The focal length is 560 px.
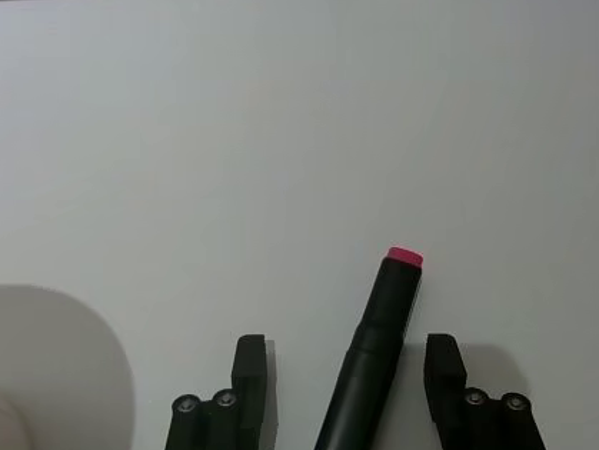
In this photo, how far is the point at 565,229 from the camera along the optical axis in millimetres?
188

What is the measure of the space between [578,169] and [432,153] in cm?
5.2

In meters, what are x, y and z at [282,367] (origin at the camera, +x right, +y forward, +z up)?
(-0.005, 0.169, -0.043)

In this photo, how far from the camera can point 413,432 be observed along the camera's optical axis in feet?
0.523

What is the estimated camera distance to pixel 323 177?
0.198m

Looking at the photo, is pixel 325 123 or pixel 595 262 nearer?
pixel 595 262

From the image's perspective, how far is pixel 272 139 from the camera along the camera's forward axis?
206 millimetres

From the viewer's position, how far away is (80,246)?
189mm

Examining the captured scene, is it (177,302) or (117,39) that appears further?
(117,39)

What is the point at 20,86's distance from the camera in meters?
0.220

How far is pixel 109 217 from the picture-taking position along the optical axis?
0.634 ft

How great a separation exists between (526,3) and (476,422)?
0.592 feet

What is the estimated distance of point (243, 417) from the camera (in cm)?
14.5

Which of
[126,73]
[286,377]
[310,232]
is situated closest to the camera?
[286,377]

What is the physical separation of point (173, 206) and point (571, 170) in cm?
14.1

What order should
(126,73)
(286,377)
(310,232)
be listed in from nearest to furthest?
(286,377) → (310,232) → (126,73)

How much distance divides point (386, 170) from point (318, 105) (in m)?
0.038

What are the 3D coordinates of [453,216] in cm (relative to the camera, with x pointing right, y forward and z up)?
(5.3, 19.1, 0.3)

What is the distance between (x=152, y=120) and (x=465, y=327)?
0.134 meters

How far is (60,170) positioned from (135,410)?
91mm

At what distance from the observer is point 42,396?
0.167 metres

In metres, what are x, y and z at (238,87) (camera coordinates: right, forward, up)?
(-0.023, 0.217, 0.053)
